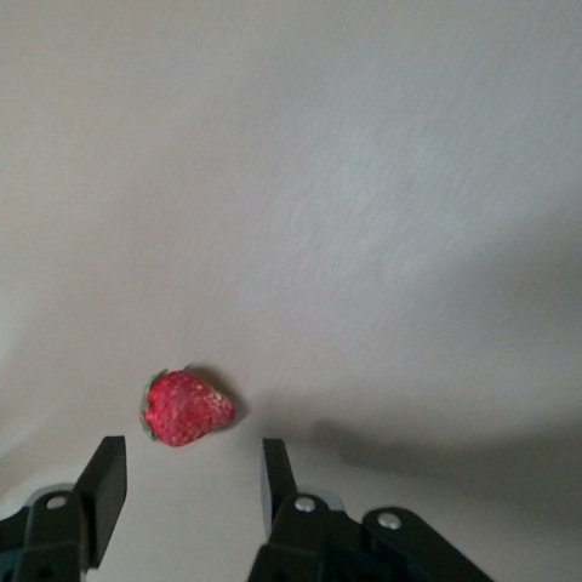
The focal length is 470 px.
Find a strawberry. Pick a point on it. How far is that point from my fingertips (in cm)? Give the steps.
Where the fingertips would meet: at (195, 463), depth ≈ 16.4 cm
Strawberry: at (181, 409), depth ≈ 18.8 cm
Forward = object depth - fingertip depth = 18.8 - 16.4 = 2.4 cm
Right of the fingertips ≈ -0.7 cm
Down from the fingertips ≈ -1.3 cm
Total distance = sqrt(forward^2 + right^2 + down^2) = sqrt(2.4^2 + (-0.7)^2 + (-1.3)^2) = 2.8 cm
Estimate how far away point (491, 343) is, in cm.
14.6
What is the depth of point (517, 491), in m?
0.147
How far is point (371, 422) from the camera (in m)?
0.171
